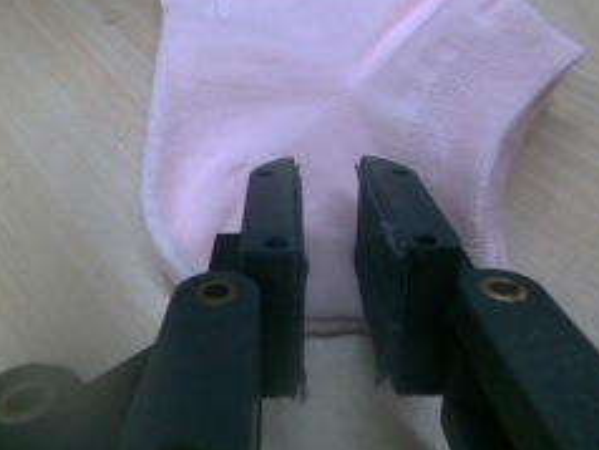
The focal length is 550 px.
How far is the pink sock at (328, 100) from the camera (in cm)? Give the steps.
Real size ≈ 8.1 cm
Opposite edges: (155, 92), (537, 110)
Apparent size = √((537 - 155)² + (110 - 92)²) = 382 px
Distance from the camera = focal length · real size / apparent size = 550 · 8.1 / 382 = 11.7 cm
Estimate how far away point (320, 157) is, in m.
0.105
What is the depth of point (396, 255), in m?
0.072
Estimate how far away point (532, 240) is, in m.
0.114
